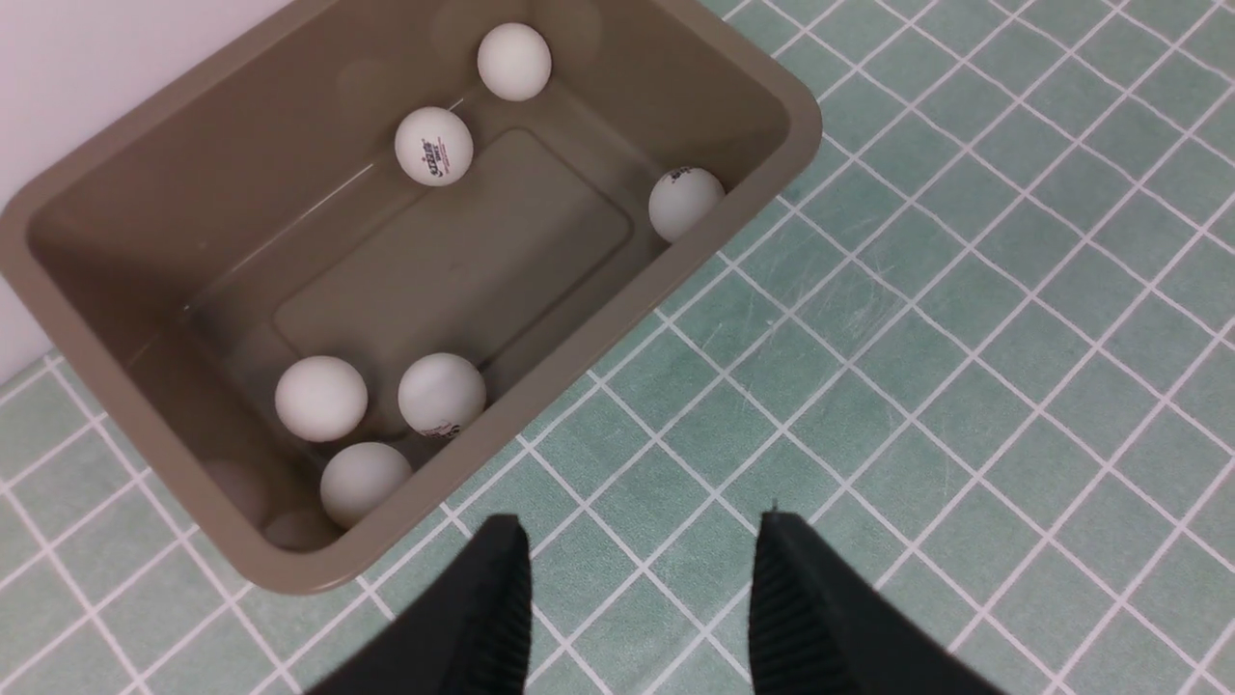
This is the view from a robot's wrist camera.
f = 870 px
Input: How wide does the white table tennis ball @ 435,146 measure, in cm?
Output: 4.0
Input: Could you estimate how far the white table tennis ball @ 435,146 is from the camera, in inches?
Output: 17.8
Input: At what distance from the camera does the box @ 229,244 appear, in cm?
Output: 45.0
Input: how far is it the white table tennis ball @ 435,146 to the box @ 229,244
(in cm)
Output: 11.8
